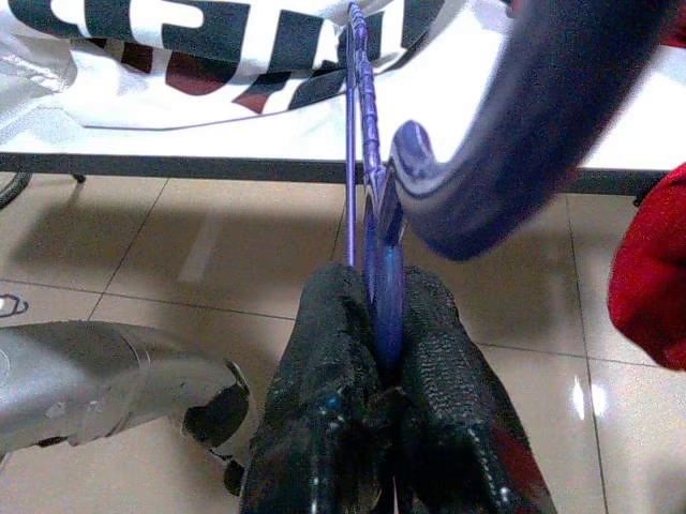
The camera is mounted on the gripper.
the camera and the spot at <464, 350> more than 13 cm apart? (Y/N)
N
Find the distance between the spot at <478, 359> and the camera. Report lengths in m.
About 0.064 m from the camera.
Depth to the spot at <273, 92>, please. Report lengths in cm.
About 24.8 cm.
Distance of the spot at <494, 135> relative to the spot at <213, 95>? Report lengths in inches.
Somewhere around 9.5 in.
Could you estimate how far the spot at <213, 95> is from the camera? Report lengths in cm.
The spot at <213, 95> sits about 25.4 cm away.
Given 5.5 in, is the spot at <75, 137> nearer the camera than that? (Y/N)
N
